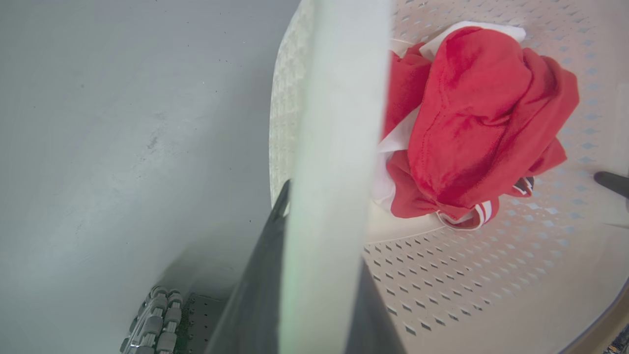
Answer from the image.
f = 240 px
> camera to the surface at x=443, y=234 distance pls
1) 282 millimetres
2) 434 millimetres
1)
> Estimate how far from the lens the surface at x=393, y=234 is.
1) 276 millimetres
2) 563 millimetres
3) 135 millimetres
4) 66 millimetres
1)
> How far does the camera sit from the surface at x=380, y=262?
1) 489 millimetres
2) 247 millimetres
2)
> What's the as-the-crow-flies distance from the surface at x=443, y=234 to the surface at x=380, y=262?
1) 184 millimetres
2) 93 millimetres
2)
